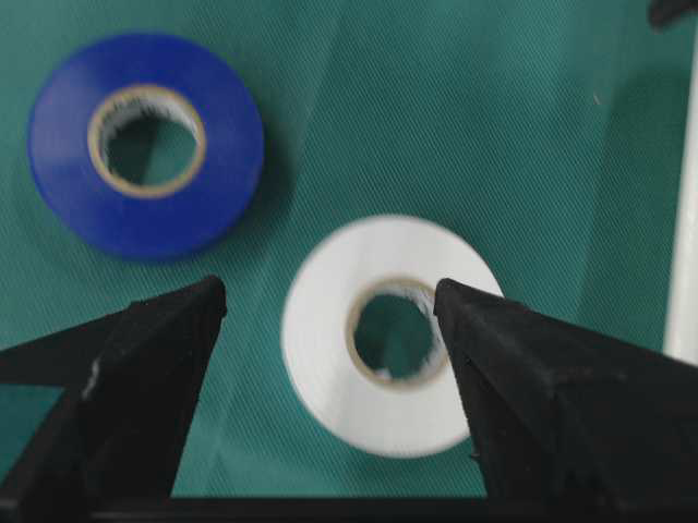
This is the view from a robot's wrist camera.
How far off is the spot at pixel (289, 182) from whoever took this picture? A rough figure will do.
approx. 10 inches

How far apart are the spot at pixel (289, 182) and the spot at pixel (293, 461) in real space, point to point? A rough figure will do.
approx. 4 inches

dist the spot at pixel (539, 299) to the spot at pixel (482, 361)? A rough figure will do.
approx. 6 inches

What's the depth to the spot at pixel (88, 81)? A rough figure will do.
approx. 9 inches

Of the two, the spot at pixel (297, 171) and the spot at pixel (482, 361), which is closest to the camera?
the spot at pixel (482, 361)

Estimate the real-world distance between the spot at pixel (88, 81) and the spot at pixel (657, 423). A rough figure will do.
approx. 8 inches

How far does the spot at pixel (293, 461) lie from the point of view of this shot? A rough figure will do.
approx. 9 inches

